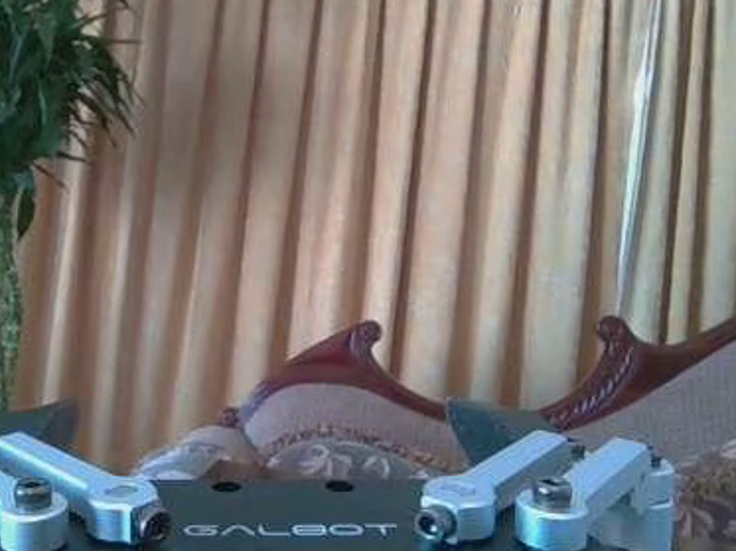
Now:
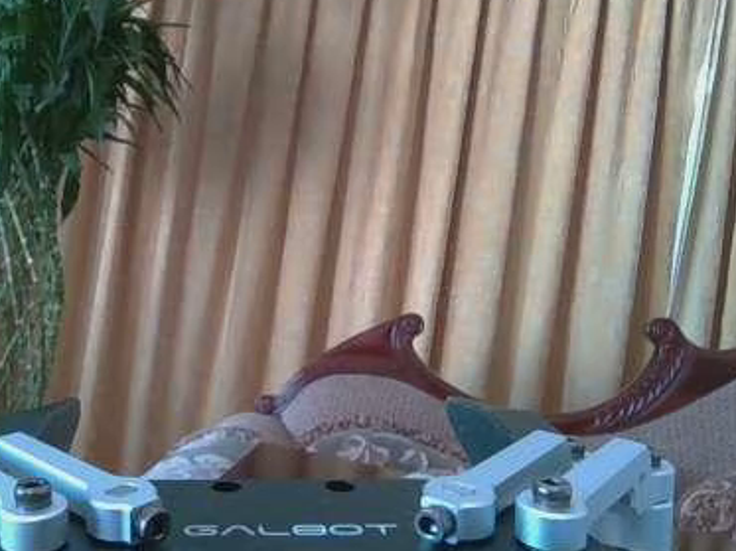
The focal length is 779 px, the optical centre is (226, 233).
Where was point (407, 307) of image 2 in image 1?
[365, 313]
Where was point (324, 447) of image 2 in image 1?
[287, 458]
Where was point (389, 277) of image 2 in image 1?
[347, 285]
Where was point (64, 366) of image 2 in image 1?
[24, 387]
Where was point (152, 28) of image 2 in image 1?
[104, 45]
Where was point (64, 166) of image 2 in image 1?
[18, 186]
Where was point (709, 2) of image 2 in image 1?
[644, 9]
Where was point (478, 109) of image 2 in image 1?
[428, 117]
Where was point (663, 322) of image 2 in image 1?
[613, 320]
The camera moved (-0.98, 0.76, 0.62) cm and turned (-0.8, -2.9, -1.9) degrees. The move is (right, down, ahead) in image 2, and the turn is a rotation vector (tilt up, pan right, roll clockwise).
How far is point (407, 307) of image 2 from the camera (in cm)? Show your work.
In image 1: (365, 313)
Lens distortion: small
Without the rotation = (365, 313) rotated by (0.8, 2.9, 1.9) degrees = (403, 308)
Parallax in x = 403 - 407 = -4 px, too small to triangulate
Depth ~ 240.6 cm
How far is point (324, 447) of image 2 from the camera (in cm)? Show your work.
In image 1: (287, 458)
Lens distortion: small
Without the rotation = (287, 458) rotated by (0.8, 2.9, 1.9) degrees = (319, 450)
Parallax in x = 319 - 324 = -5 px, too small to triangulate
Depth ~ 162.3 cm
